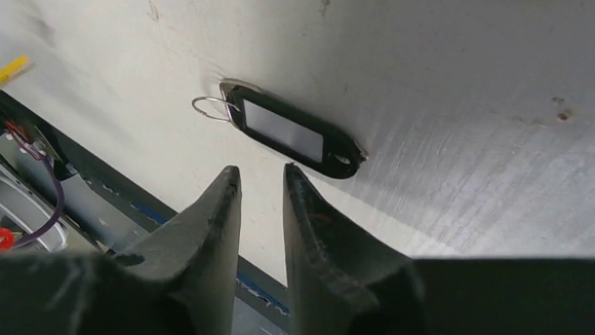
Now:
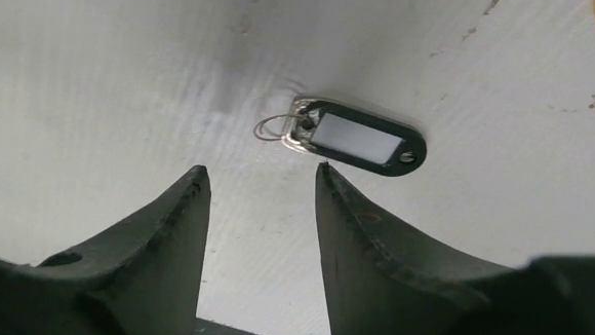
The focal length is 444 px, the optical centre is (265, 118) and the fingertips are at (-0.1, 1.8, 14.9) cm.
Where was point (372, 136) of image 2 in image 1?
[299, 128]
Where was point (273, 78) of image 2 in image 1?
[198, 61]
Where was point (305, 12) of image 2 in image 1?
out of view
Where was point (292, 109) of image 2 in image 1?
[223, 91]
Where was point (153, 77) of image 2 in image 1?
[135, 59]
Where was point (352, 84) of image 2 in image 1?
[255, 68]
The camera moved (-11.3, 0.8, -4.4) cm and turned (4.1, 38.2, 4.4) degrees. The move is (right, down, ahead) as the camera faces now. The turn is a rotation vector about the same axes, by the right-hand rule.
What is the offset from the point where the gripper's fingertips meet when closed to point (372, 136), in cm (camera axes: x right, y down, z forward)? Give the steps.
Same point in image 1: (299, 128)
Lens distortion: small
With the camera's turn undone = (299, 128) rotated by (-4.1, -38.2, -4.4) degrees = (-31, 177)
Parallax in x = -31 - 372 = -403 px
Pixels from centre = -31 - 265 = -296 px
Depth = (focal length * move right - pixels from centre * move ahead) / parallax = (444 * (-11.3) - (-296) * (-4.4)) / (-403) = (-5017.2 - 1302.4) / (-403) = -6319.6 / (-403) = 15.7 cm
Right of the camera = (x - centre x) * depth / focal length = (372 - 265) * 15.7 / 444 = 3.8 cm
Down from the camera = (y - centre y) * depth / focal length = (136 - 118) * 15.7 / 444 = 0.6 cm
Offset = (right, down, depth) - fingertips = (3.8, 0.6, 15.7) - (-0.1, 1.8, 14.9) = (3.9, -1.2, 0.8) cm
Between the fingers? maybe
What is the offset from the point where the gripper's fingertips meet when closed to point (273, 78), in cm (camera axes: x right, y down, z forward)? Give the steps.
Same point in image 1: (198, 61)
Lens distortion: small
With the camera's turn undone = (198, 61) rotated by (-4.1, -38.2, -4.4) degrees = (-211, 99)
Parallax in x = -211 - 273 = -484 px
Pixels from centre = -211 - 265 = -476 px
Depth = (focal length * move right - pixels from centre * move ahead) / parallax = (444 * (-11.3) - (-476) * (-4.4)) / (-484) = (-5017.2 - 2094.4) / (-484) = -7111.6 / (-484) = 14.7 cm
Right of the camera = (x - centre x) * depth / focal length = (273 - 265) * 14.7 / 444 = 0.3 cm
Down from the camera = (y - centre y) * depth / focal length = (78 - 118) * 14.7 / 444 = -1.3 cm
Offset = (right, down, depth) - fingertips = (0.3, -1.3, 14.7) - (-0.1, 1.8, 14.9) = (0.4, -3.1, -0.2) cm
Between the fingers? no
